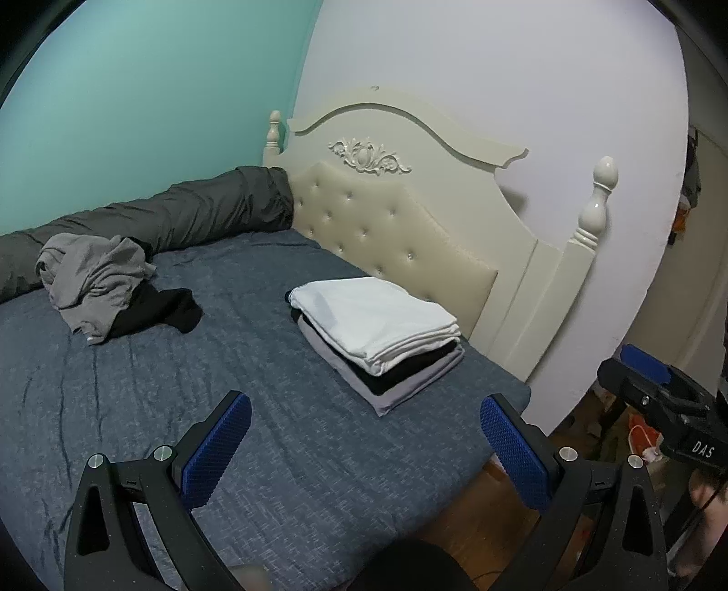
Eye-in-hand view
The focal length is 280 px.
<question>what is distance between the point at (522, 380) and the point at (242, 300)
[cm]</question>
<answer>Straight-line distance, the point at (522, 380) to the point at (242, 300): 80.0 cm.</answer>
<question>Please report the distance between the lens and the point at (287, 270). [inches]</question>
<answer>Along the camera's viewing axis, the point at (287, 270) is 35.8 in out.</answer>
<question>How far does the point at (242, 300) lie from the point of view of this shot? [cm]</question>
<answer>From the lens, the point at (242, 300) is about 76.6 cm away.</answer>
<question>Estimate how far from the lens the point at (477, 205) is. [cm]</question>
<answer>In this image, the depth of the point at (477, 205) is roughly 59.1 cm.</answer>
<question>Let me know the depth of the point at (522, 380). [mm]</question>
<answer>The distance between the lens and the point at (522, 380) is 629 mm.</answer>
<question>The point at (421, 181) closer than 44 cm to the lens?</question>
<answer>No</answer>
